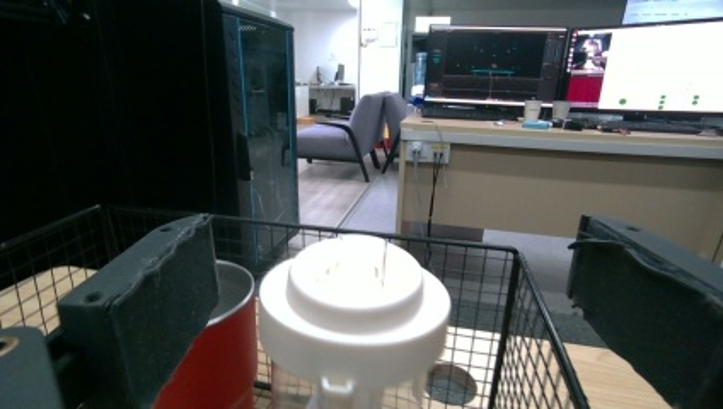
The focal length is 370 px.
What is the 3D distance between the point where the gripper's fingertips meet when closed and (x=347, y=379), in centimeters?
6.0

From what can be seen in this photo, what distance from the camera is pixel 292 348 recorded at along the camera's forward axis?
13.6cm

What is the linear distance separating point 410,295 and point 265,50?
1583 millimetres

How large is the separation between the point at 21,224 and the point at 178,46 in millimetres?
713

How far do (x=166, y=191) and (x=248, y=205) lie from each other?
0.305 m

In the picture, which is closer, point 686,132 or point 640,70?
point 686,132

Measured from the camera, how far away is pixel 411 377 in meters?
0.140

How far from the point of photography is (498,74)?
1698 mm

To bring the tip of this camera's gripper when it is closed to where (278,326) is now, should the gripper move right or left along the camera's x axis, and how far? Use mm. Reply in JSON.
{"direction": "left", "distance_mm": 40}

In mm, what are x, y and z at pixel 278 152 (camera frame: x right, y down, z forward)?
(-386, -243, 1747)

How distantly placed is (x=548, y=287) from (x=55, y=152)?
6.574 feet

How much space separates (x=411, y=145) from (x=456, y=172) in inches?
8.09

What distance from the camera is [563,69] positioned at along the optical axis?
1.665 metres

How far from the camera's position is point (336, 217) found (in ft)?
8.033

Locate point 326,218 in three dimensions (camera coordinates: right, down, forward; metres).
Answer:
(-0.222, 0.097, 2.422)

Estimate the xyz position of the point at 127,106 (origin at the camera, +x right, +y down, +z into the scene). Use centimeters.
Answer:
(-81.4, -34.0, 128.2)

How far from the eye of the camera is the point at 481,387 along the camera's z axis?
33.7 centimetres

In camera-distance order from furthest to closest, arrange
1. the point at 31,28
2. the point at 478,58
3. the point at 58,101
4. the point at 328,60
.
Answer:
1. the point at 328,60
2. the point at 478,58
3. the point at 58,101
4. the point at 31,28

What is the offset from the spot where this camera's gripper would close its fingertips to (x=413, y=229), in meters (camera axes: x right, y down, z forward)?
(0.220, 0.102, 1.501)

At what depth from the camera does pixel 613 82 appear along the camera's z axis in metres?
1.588

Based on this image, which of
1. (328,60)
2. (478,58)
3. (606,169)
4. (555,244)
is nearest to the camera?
(606,169)

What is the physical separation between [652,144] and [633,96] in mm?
404

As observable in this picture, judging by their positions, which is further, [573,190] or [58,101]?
[573,190]

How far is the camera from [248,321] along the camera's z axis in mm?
218

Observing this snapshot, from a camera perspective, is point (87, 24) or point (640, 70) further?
point (640, 70)

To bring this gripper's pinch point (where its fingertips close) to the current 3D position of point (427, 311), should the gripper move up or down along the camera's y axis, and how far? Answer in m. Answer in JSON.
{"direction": "down", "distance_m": 0.037}

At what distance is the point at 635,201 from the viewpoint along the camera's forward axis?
54.01 inches
